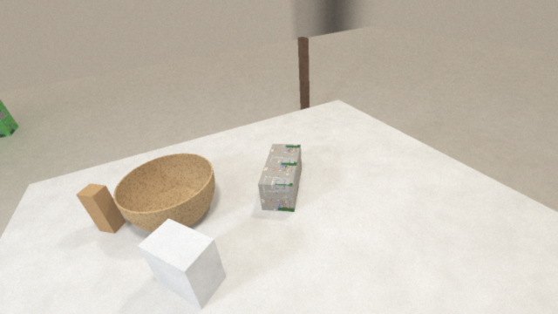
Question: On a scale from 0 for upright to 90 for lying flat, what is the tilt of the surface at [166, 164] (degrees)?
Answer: 6

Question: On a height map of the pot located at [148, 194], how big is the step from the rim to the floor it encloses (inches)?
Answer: 3

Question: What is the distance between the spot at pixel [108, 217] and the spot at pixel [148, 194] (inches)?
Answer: 4

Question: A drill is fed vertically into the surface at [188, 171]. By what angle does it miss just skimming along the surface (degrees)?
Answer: 18

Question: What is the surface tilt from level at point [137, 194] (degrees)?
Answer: 70

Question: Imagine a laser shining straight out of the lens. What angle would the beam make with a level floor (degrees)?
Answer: 33

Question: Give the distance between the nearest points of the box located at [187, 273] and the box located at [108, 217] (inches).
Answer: 7

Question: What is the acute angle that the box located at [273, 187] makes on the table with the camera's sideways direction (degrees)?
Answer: 80

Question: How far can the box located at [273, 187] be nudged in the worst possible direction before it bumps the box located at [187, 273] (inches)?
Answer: 6

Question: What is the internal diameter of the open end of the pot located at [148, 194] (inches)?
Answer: 7

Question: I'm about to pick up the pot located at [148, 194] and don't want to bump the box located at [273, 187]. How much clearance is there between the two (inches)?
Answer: 4

